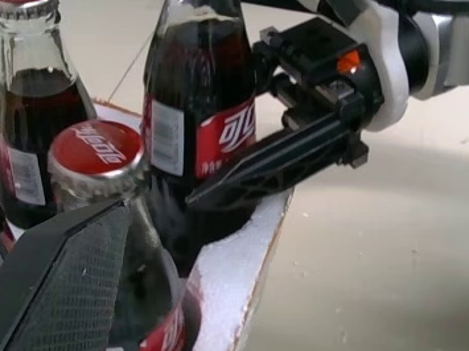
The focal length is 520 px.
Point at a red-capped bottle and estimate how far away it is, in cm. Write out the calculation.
Location: (198, 73)
Endpoints: (145, 89), (254, 89)
Size in pixels = 254 - 145 = 109 px
Actual size ≈ 4.5 cm
Distance = focal length × actual size / size in pixels = 520 × 4.5 / 109 = 21.5 cm
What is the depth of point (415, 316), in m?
0.34
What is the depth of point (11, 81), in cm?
23.7
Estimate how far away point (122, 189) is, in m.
0.15
